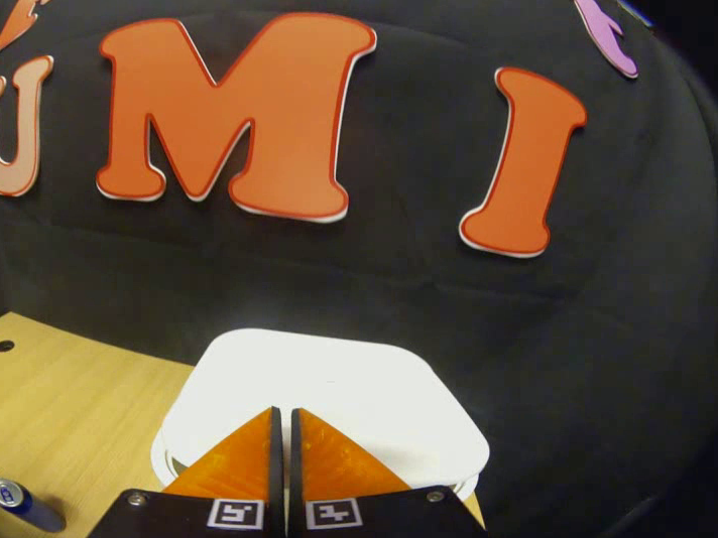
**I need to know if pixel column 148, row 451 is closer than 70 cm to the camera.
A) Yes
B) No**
A)

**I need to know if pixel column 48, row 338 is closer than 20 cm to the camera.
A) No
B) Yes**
A)

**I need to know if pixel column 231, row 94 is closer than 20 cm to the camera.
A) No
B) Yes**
A)

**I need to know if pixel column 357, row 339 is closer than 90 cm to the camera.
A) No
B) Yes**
B)

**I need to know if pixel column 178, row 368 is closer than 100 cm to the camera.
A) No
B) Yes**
B)

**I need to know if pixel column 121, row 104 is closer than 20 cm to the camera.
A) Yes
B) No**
B)

